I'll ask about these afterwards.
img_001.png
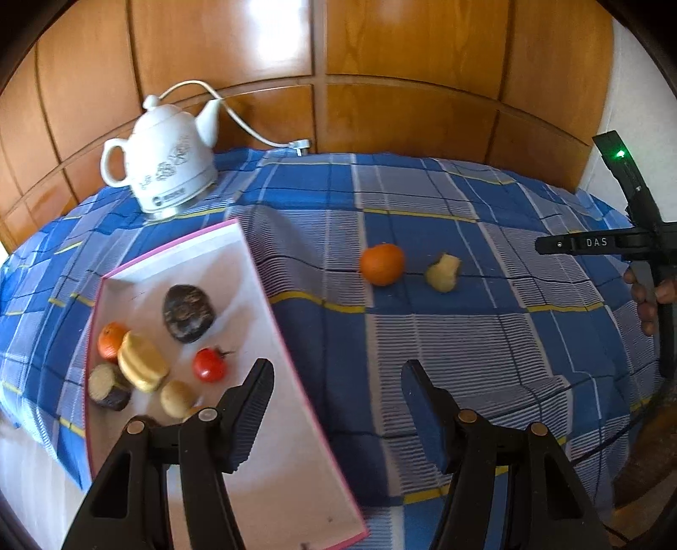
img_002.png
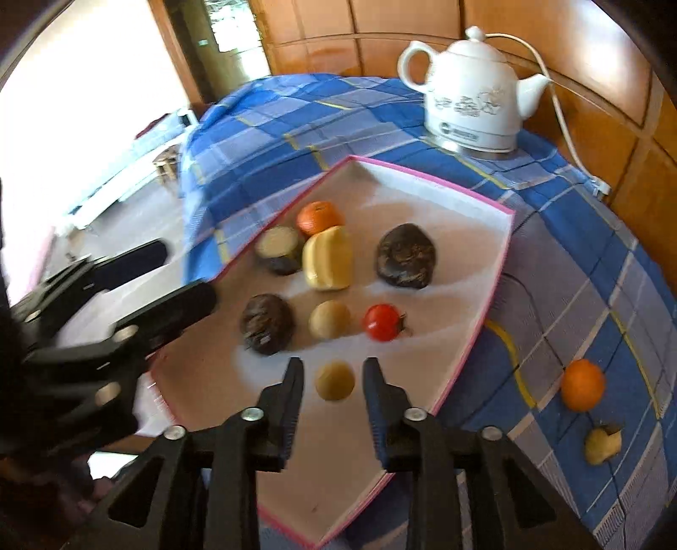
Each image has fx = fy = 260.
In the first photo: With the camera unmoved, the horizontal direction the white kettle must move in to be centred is right.
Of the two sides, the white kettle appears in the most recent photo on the right.
